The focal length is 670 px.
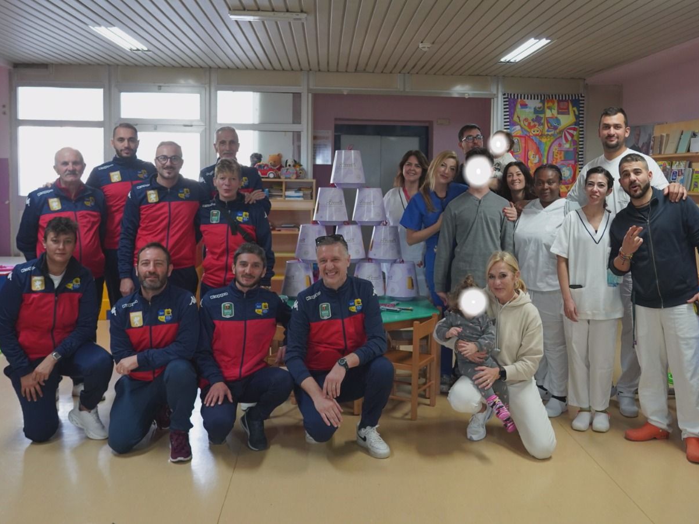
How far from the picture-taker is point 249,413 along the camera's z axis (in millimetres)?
3720

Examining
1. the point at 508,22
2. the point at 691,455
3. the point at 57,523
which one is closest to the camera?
the point at 57,523

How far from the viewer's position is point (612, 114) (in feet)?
12.9

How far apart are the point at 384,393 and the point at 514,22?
161 inches

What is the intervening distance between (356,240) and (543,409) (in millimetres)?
1742

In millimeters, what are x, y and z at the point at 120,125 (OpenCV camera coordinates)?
(-1519, -906, 4491)

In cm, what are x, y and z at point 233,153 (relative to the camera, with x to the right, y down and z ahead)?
(-80, -74, 463)

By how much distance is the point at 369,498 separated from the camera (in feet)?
10.2

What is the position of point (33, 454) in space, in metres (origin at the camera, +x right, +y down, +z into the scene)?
(-1.68, 1.02, 3.61)

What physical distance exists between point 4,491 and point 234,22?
4.54m

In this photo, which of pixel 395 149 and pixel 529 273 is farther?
pixel 395 149

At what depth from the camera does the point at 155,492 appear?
3157mm

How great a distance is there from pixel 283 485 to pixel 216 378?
68cm

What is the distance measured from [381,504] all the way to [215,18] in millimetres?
4739

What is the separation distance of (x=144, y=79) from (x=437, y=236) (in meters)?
5.74

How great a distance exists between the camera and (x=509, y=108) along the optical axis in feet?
29.9

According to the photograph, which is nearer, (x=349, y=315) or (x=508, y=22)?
(x=349, y=315)

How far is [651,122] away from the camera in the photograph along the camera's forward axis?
8.32m

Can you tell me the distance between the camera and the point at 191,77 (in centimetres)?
878

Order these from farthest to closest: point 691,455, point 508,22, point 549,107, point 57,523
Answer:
point 549,107 → point 508,22 → point 691,455 → point 57,523

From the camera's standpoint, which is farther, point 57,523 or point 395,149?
point 395,149

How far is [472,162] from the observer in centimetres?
432

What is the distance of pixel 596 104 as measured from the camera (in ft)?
30.3
